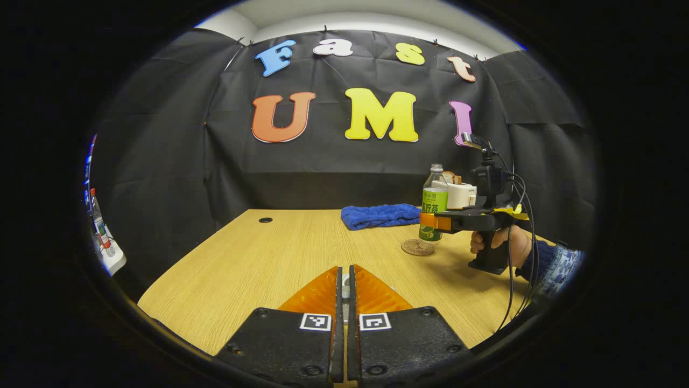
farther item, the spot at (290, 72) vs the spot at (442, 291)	the spot at (290, 72)
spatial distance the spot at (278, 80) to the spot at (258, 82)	11.5 centimeters
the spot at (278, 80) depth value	61.4 centimeters
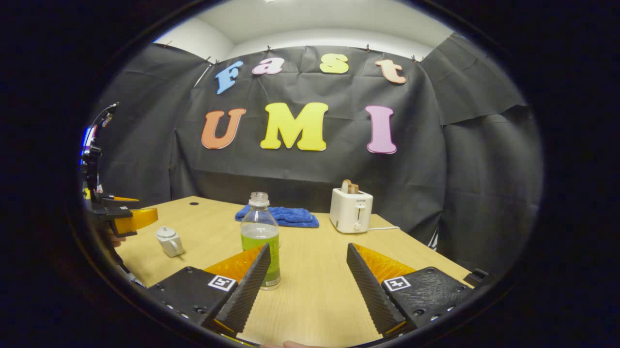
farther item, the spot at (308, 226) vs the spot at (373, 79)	the spot at (373, 79)
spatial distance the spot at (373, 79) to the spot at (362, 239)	102.8 centimeters
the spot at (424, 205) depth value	65.6 centimeters
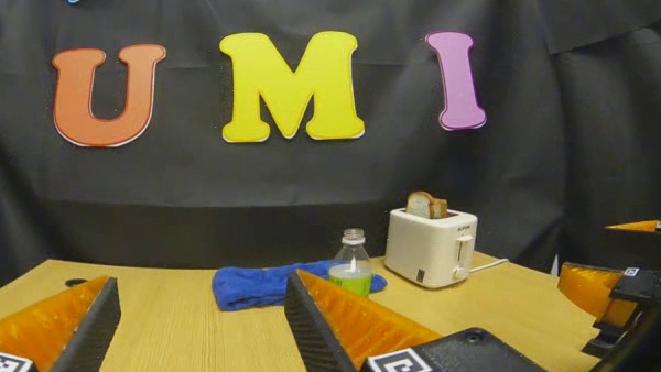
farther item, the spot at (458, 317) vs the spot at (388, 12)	the spot at (388, 12)
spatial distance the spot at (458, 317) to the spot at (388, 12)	82.6 centimeters
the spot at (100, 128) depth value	65.9 centimeters
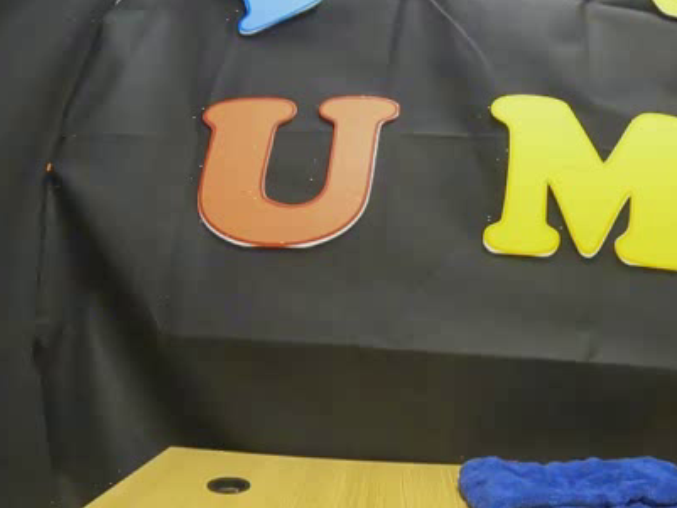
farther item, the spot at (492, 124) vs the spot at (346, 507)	the spot at (492, 124)
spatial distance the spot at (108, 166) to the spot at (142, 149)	6.3 centimeters
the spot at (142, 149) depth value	83.4 centimeters
